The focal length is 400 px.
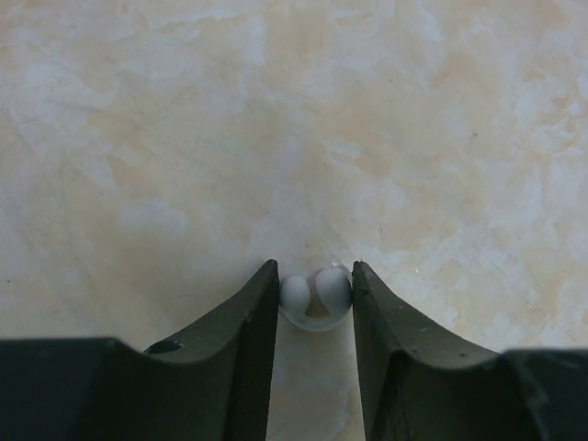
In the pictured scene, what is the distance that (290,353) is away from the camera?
15.0cm

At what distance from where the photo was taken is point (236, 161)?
16.3 cm

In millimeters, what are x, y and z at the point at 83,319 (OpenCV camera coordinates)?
(-76, 36, 146)

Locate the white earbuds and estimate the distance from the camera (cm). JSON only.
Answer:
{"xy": [315, 293], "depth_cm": 15.1}

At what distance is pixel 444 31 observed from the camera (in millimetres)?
185

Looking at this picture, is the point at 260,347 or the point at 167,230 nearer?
the point at 260,347

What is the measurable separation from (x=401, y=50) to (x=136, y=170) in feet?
0.420

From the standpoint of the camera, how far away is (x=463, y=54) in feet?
0.601

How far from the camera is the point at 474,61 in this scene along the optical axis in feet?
0.601

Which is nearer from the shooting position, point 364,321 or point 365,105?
point 364,321

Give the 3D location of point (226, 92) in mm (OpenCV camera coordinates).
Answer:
(-28, -54, 168)

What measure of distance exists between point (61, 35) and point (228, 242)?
110 millimetres

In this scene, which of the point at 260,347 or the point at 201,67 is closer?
the point at 260,347

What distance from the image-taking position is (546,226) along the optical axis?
0.558 feet

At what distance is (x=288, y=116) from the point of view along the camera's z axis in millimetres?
169

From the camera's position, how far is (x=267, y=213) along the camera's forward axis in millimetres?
160

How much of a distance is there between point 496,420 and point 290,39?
17.1cm

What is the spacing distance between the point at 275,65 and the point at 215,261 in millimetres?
88
